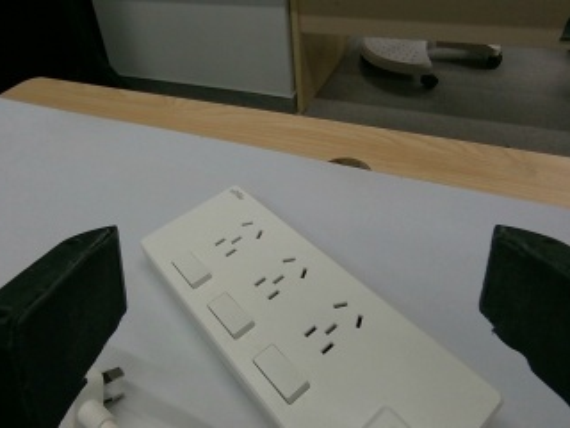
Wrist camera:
Of pixel (317, 40) and the plug at (100, 393), which lies nearer to the camera?
1) pixel (317, 40)
2) the plug at (100, 393)
2)

At what distance from the camera does the strip at (293, 312) appear?
1) 40.3 inches
2) 8.4 inches
3) 18.4 inches
4) 3.8 inches
2)

How far away does pixel (282, 77) sit from the point where this was shot?
1) 58.3 inches
2) 27.1 inches
3) 12.6 inches
4) 5.9 inches
1)

What's the depth of pixel (323, 100) in this frame?
1) 29.7 inches
2) 13.6 inches
3) 65.3 inches
3)

Estimate the depth separation of pixel (309, 74) relative to pixel (157, 164).
1) 46.5 inches
2) 23.6 inches
1)

Figure out whether pixel (560, 305) or pixel (266, 188) is nearer the camera.
1) pixel (266, 188)
2) pixel (560, 305)
2)

So how far is the strip at (293, 312) from the plug at (100, 393)?
1) 4.1 inches
2) 2.0 inches
3) 8.5 inches
1)

